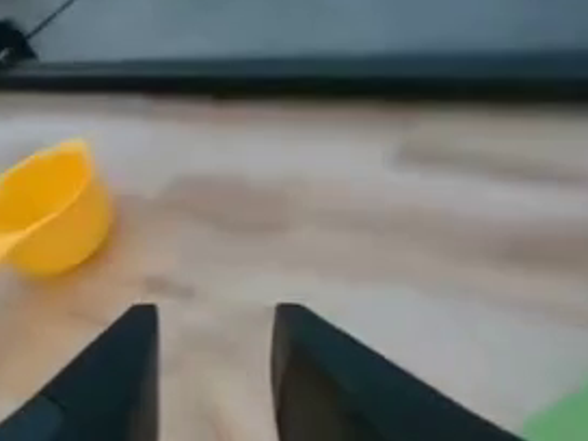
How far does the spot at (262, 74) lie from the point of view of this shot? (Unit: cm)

about 41.9 cm

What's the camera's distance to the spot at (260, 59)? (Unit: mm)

about 433 mm

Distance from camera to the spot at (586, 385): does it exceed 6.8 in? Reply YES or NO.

YES

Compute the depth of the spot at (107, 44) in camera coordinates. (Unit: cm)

about 295.8 cm

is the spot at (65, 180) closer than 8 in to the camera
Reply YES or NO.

NO

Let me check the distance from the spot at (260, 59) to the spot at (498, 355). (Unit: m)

about 0.248 m

